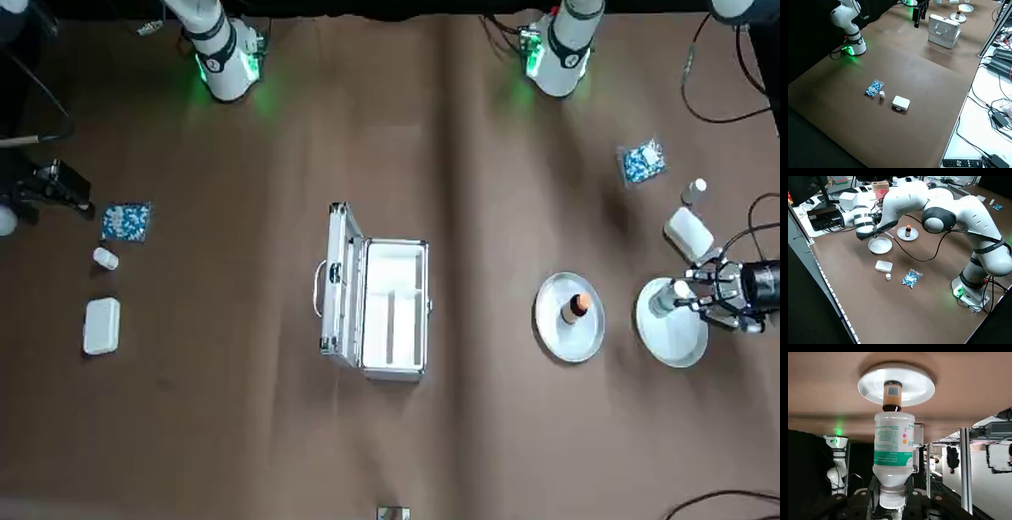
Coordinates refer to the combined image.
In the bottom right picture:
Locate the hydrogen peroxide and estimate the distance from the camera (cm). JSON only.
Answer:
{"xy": [894, 456], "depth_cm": 13.0}

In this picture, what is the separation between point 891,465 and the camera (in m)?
0.129

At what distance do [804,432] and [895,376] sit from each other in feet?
3.588

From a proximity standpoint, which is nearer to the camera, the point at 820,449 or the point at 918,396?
the point at 918,396

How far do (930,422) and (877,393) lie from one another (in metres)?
0.389

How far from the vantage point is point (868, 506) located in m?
0.099

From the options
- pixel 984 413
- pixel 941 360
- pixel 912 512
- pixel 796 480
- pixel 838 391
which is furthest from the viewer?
pixel 796 480

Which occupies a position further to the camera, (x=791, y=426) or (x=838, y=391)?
(x=791, y=426)

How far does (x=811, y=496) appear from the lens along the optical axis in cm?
113.3

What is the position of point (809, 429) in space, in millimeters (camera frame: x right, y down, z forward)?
(-653, -58, 968)

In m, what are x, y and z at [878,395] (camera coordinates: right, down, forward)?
(-0.061, -0.121, 0.382)

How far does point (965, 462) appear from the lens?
0.747 metres

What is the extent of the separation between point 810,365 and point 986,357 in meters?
0.334

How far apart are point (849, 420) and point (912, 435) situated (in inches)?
24.31

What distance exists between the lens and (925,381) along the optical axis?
302mm

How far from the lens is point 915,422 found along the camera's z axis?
27.84 inches

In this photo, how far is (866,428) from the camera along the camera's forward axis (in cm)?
88.5

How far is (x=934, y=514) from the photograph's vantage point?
97 mm
